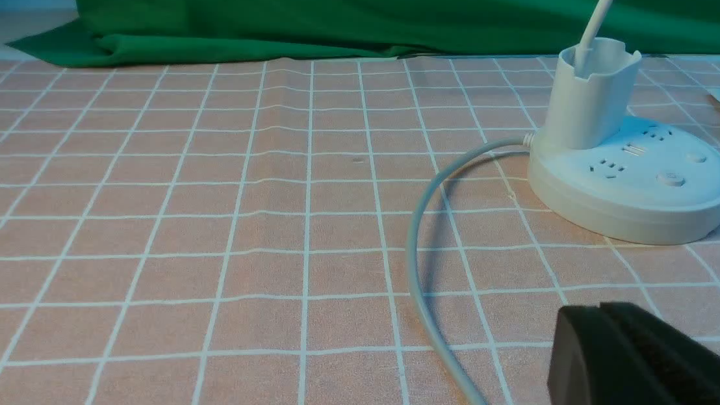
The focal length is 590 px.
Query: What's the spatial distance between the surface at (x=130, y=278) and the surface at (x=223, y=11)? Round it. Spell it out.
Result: Thirty-eight centimetres
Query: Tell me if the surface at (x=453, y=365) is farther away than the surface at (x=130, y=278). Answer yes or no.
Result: No
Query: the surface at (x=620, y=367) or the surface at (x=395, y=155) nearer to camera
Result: The surface at (x=620, y=367)
